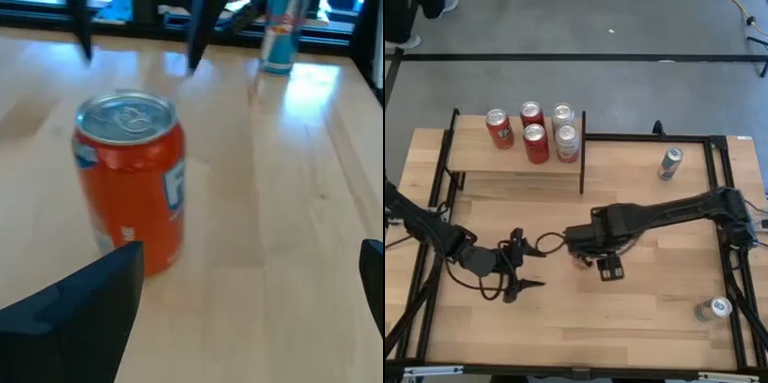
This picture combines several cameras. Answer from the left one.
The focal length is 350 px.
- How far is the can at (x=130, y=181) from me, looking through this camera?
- Along the camera's viewing axis, the can at (x=130, y=181) is 0.186 m out.
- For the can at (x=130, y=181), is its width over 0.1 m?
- No
